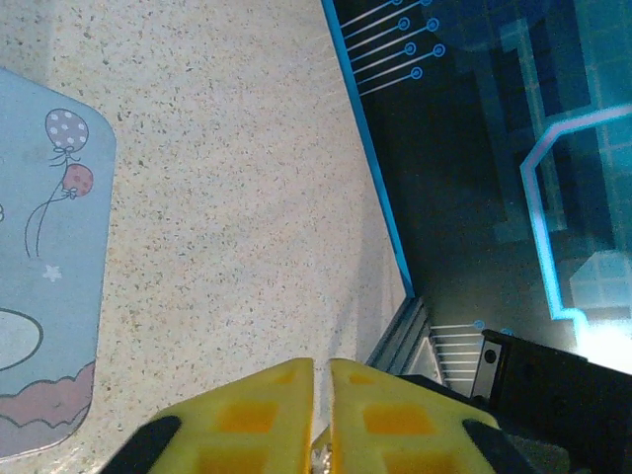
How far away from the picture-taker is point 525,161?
0.55 m

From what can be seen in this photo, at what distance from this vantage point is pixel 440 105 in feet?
1.92

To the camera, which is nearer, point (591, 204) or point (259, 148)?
point (259, 148)

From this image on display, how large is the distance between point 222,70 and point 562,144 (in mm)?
463

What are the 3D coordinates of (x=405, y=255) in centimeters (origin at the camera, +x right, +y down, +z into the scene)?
(15.9, 3.3, 68.3)

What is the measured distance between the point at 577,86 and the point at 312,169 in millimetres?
372

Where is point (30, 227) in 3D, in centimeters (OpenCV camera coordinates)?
(-9.9, -0.3, 13.2)

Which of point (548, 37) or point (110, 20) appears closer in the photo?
point (110, 20)

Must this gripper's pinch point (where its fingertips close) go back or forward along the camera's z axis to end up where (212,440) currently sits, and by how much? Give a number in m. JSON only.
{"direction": "back", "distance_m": 0.036}

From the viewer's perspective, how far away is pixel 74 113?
0.15 metres

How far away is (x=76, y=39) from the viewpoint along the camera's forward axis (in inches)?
9.30

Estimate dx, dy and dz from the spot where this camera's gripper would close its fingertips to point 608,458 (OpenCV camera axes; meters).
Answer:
(0.084, 0.031, 0.018)

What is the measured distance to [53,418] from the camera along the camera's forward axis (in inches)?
5.08

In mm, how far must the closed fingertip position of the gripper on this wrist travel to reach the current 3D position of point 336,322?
350

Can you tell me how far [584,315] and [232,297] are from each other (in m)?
0.55

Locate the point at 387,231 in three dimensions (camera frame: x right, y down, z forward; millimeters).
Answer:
(115, -8, 616)

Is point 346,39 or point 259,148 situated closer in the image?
point 259,148

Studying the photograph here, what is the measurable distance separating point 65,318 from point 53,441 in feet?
0.13

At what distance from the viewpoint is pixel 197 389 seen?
26.7cm

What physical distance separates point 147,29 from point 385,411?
0.32 meters

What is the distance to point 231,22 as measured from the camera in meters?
0.37

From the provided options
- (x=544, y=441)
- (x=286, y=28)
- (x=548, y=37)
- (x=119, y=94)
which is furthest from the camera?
(x=548, y=37)

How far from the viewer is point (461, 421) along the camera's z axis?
62 millimetres

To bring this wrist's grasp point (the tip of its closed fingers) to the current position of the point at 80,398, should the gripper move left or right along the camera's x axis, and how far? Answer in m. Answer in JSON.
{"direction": "left", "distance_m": 0.086}

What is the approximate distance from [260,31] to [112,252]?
0.30 metres

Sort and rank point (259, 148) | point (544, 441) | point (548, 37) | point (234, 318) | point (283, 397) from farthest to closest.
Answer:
point (548, 37), point (259, 148), point (234, 318), point (544, 441), point (283, 397)

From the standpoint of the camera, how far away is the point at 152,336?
9.66 inches
